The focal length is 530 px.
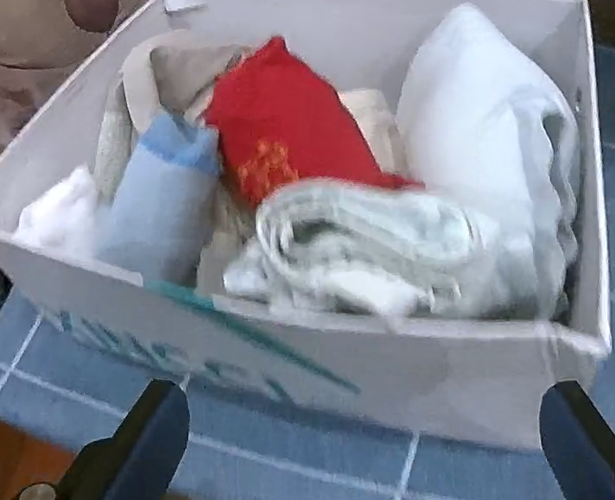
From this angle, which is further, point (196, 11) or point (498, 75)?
point (196, 11)

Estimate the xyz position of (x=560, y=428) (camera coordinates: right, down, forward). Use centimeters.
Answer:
(4.9, 3.5, 9.1)

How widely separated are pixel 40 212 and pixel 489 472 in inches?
9.97

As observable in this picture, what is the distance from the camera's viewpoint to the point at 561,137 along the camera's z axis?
0.19 meters

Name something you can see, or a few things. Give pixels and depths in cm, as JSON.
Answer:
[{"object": "white shoebox", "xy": [453, 393], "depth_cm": 18.0}, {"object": "light green roll", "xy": [367, 255], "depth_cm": 15.4}]

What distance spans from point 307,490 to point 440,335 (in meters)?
0.12

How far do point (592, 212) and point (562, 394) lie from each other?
9.8 centimetres

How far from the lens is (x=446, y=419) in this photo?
0.667ft

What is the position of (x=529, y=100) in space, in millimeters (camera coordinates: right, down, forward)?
(91, -62, 201)

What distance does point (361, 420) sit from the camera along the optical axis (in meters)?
0.24

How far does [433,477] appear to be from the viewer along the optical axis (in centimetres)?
21.7

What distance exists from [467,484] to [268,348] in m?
0.11

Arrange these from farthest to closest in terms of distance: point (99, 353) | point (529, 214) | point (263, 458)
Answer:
point (99, 353) → point (263, 458) → point (529, 214)

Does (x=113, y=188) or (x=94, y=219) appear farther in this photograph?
(x=113, y=188)

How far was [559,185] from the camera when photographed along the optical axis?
189 millimetres

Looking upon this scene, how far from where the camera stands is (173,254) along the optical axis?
0.778 ft

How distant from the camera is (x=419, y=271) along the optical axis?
0.497 feet

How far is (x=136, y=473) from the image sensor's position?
8.3cm
